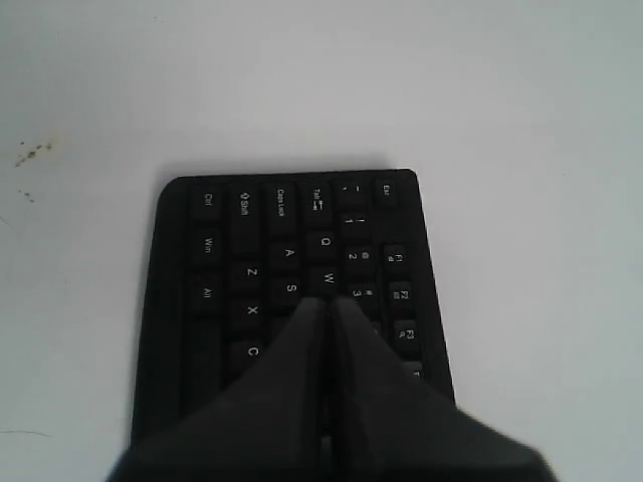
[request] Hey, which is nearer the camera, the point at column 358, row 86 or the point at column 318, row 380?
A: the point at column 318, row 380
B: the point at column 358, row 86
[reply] A
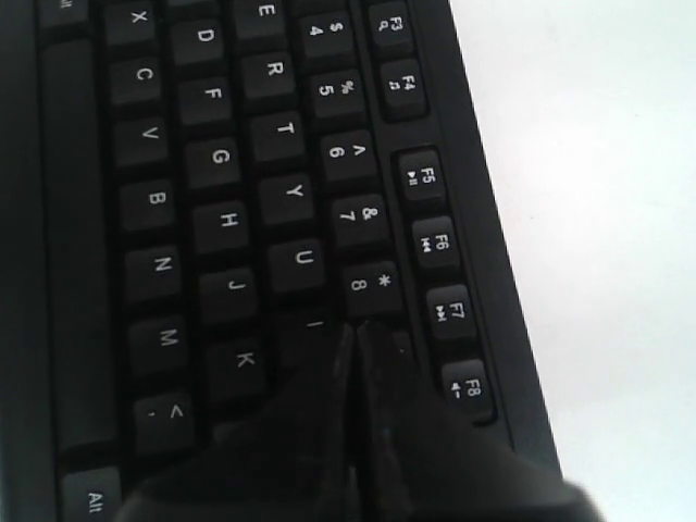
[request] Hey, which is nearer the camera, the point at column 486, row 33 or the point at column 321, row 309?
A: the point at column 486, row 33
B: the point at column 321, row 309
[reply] B
